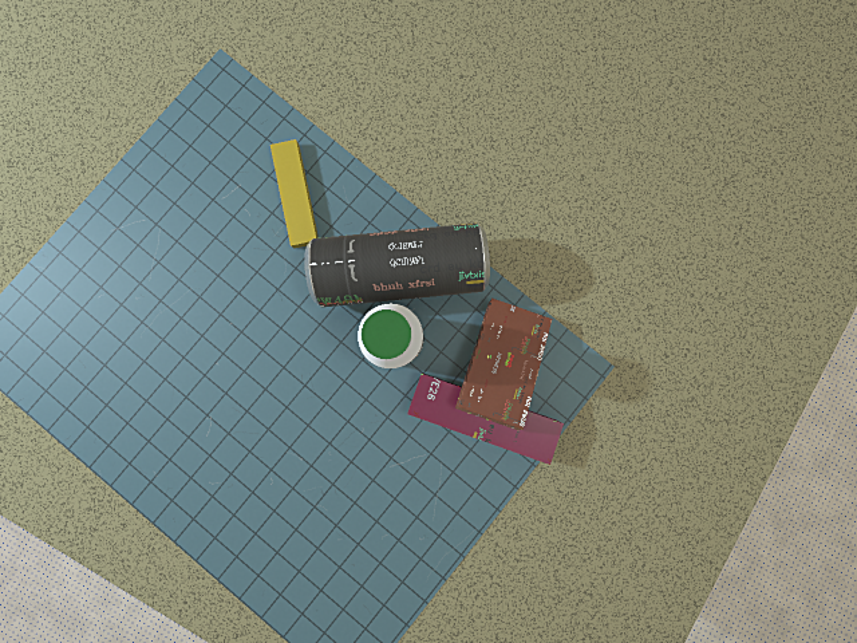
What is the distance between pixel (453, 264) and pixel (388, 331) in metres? 0.081 metres.
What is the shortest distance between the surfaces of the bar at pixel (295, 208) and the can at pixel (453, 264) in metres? 0.009 metres.
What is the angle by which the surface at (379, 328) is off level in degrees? 0°.
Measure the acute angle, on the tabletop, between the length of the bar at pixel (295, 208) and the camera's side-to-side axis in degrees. 78°.
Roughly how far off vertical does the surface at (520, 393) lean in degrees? 76°.
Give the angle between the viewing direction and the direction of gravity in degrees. 4°.
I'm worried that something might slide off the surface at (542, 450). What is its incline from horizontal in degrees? 0°.
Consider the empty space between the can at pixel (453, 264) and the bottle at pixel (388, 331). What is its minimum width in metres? 0.007 metres.
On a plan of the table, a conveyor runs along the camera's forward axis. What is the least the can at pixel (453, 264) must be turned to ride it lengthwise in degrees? 83°.
